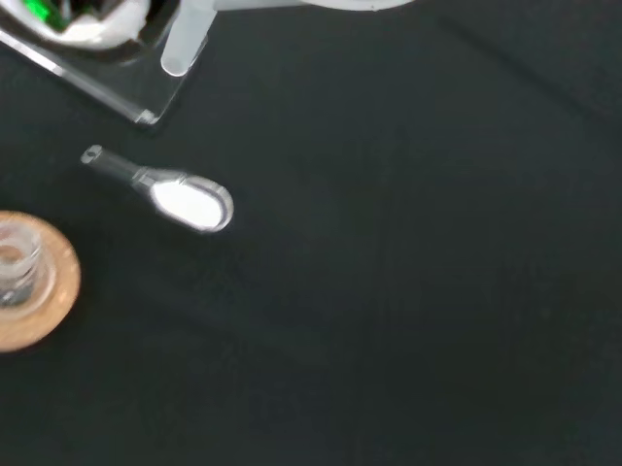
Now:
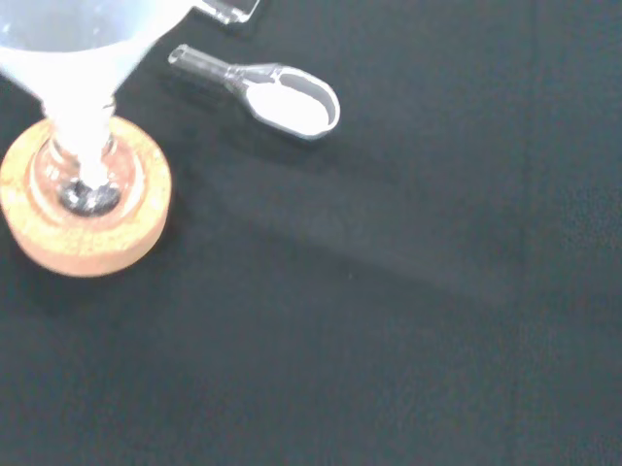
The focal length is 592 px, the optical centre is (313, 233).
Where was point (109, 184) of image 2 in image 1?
[25, 283]
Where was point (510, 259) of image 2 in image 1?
[354, 339]
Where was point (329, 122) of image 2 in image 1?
[223, 221]
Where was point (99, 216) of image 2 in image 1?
[14, 309]
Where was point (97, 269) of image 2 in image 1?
[7, 350]
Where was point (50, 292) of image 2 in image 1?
out of view
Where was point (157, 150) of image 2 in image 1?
[69, 249]
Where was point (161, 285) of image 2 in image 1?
[61, 361]
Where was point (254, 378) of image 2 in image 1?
[134, 441]
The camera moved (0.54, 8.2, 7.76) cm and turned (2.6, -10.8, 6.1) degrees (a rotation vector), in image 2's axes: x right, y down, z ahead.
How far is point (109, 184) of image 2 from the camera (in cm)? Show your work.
Same point in image 1: (25, 283)
Lens distortion: small
Corrected for the turn = (25, 283) rotated by (-2.6, 10.8, -6.1) degrees = (159, 329)
Parallax in y = 329 - 184 = 145 px
Pixels from centre = 329 - 233 = 96 px
Depth = (focal length · move down - pixels from centre · move ahead) / parallax = (592 · 8.2 - 96 · 7.76) / 145 = (4854.4 - 744.96) / 145 = 4109.44 / 145 = 28.3 cm
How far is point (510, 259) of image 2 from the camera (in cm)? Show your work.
Same point in image 1: (354, 339)
Lens distortion: small
Corrected for the turn = (354, 339) rotated by (-2.6, 10.8, -6.1) degrees = (483, 360)
Parallax in y = 360 - 259 = 101 px
Pixels from centre = 360 - 233 = 127 px
Depth = (focal length · move down - pixels from centre · move ahead) / parallax = (592 · 8.2 - 127 · 7.76) / 101 = (4854.4 - 985.52) / 101 = 3868.88 / 101 = 38.3 cm
